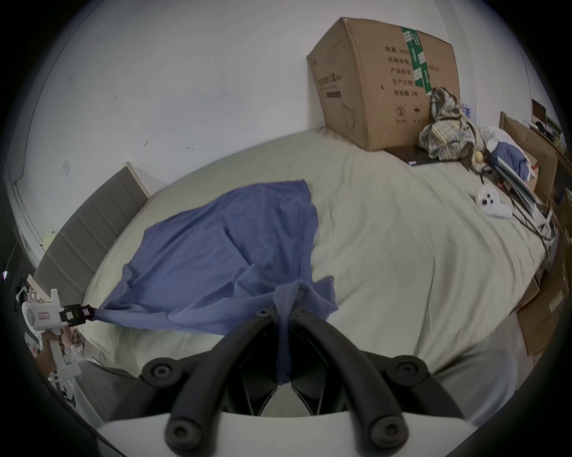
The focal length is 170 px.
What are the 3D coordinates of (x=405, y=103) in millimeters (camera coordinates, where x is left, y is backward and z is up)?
(-415, -382, 435)

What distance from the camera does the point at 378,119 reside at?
1.437ft

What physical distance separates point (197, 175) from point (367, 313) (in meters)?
1.073

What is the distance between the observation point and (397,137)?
0.474 metres

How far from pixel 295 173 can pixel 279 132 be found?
670 millimetres

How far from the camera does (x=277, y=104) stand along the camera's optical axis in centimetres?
86.6

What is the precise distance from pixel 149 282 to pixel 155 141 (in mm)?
1151

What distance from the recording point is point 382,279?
20.8 cm

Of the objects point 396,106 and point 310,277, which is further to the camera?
point 396,106

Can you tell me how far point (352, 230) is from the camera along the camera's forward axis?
0.289m

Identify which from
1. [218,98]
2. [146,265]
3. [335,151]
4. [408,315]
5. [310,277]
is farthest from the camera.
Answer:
[218,98]

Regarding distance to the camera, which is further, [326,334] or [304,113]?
[304,113]

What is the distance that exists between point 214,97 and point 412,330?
1289mm

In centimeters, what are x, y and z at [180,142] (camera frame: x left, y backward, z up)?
(74.1, -94.5, 60.8)

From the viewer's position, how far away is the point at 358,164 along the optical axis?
18.04 inches

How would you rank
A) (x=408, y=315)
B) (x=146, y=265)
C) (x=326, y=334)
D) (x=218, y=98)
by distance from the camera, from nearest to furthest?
(x=326, y=334)
(x=408, y=315)
(x=146, y=265)
(x=218, y=98)

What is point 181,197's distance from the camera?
0.712 m

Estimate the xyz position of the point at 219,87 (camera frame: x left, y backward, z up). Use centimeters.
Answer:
(40.8, -74.8, 86.7)

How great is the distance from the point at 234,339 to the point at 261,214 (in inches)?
12.61

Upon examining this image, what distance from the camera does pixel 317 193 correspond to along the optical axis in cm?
39.9

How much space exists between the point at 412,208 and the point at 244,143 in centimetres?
105.6

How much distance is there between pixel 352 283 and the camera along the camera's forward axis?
8.68 inches

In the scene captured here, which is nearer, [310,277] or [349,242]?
[310,277]
